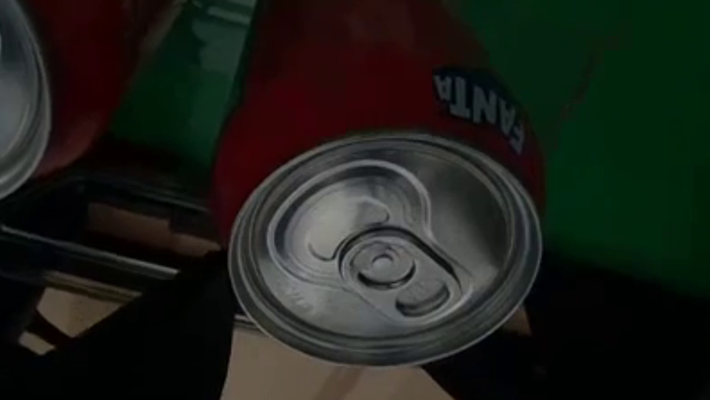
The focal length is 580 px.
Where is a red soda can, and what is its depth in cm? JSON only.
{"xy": [379, 165], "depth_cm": 8.8}
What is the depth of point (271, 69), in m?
0.105
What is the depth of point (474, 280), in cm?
10.1
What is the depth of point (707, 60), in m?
0.220
